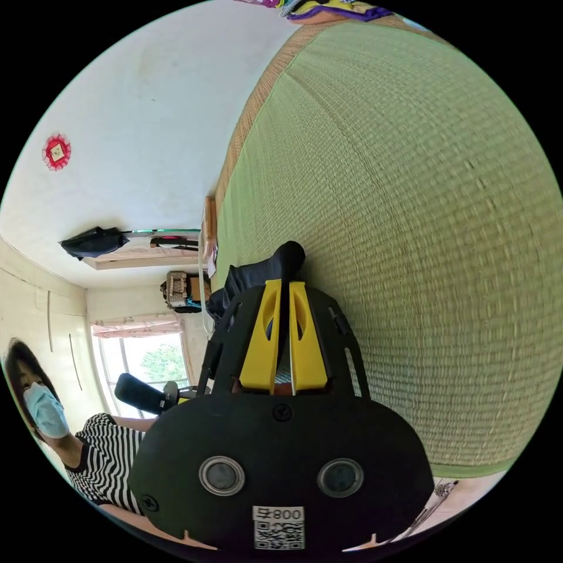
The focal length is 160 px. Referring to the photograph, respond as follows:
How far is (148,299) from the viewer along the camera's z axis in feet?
7.87

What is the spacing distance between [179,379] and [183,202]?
319.9 centimetres

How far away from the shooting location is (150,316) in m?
2.34

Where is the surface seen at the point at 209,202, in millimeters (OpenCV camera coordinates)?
(-488, -533, 929)

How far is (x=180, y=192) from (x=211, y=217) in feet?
0.98

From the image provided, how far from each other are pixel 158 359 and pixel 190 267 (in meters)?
2.02

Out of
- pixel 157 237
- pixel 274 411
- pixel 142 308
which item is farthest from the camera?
pixel 142 308

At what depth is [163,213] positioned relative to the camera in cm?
97.2

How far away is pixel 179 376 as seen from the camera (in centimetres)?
253.3

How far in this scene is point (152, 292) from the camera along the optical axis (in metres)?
2.45

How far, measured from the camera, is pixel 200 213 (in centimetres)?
110.3

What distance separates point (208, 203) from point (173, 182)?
270mm

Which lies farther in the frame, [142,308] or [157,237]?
[142,308]

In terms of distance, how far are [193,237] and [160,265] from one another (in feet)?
3.22

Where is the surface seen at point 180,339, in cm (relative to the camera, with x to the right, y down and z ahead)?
(-193.2, 102.8, 261.0)

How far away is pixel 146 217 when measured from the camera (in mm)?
949

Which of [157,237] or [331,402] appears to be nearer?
[331,402]

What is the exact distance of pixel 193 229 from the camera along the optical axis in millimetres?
1257

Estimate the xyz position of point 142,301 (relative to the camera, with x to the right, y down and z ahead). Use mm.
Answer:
(-2583, 302, 2342)

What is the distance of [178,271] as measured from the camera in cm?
218.5

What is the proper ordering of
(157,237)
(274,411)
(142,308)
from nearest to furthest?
(274,411) → (157,237) → (142,308)

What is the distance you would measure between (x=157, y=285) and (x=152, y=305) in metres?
0.38
